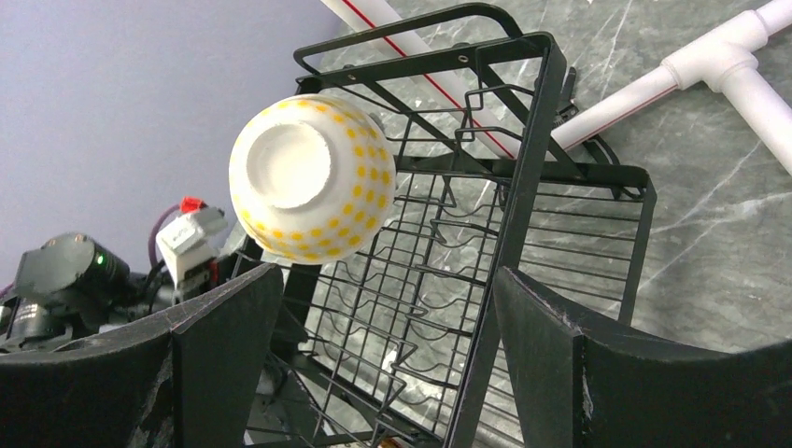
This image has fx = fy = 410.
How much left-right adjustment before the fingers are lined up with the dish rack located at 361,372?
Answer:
Looks like 4.8 centimetres left.
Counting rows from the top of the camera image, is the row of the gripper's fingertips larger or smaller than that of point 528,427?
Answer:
The row number is smaller for the gripper's fingertips.
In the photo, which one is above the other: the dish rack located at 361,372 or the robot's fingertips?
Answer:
In the photo, the robot's fingertips are above the dish rack located at 361,372.
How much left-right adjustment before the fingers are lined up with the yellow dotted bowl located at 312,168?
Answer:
Looks like 4.8 centimetres left.
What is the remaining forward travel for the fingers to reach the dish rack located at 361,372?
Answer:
10.5 centimetres in the pointing direction.
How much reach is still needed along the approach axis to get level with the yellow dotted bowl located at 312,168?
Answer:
About 9.6 centimetres along the axis.
